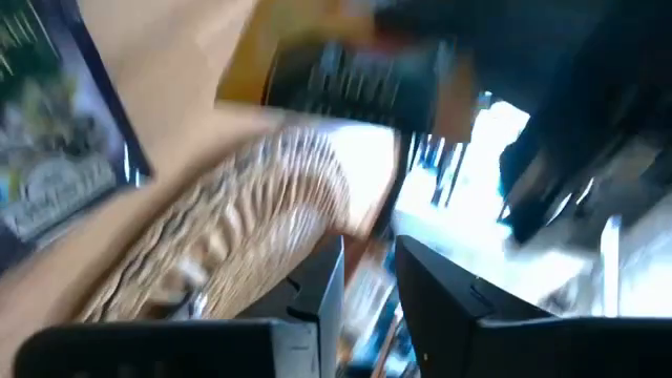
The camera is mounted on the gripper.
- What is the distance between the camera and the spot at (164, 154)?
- The depth at the spot at (164, 154) is 14.7 cm.
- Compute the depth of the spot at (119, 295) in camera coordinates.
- From the lens, the spot at (119, 295) is about 14.2 cm away.
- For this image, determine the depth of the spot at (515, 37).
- The depth at the spot at (515, 37) is 9.3 cm.
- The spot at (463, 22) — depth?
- The camera sees the spot at (463, 22) at a depth of 9.5 cm.
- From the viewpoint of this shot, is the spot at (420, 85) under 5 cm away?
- No.
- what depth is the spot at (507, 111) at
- The depth of the spot at (507, 111) is 10.9 cm.
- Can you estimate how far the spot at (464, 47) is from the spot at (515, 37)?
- The distance separating the spot at (515, 37) and the spot at (464, 47) is roughly 1.3 cm.
